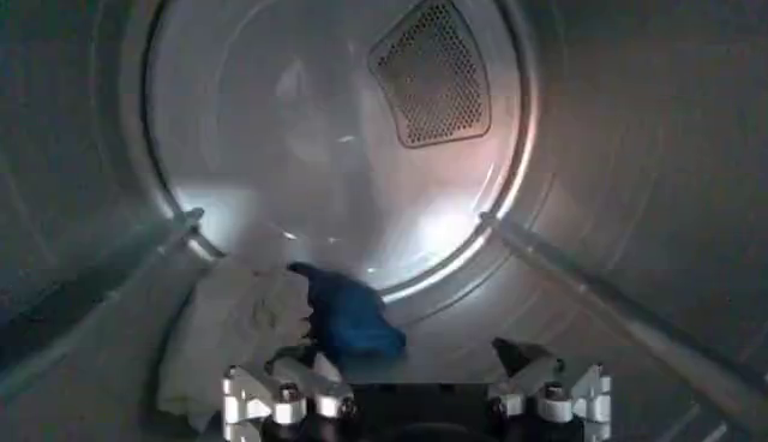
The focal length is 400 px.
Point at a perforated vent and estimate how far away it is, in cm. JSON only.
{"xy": [432, 71], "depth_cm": 5.5}
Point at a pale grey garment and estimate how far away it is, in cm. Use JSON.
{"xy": [223, 330], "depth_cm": 4.2}
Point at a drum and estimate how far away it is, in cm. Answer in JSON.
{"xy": [625, 180], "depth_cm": 4.3}
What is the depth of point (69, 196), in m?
0.04
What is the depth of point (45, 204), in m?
0.03
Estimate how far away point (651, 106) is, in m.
0.04
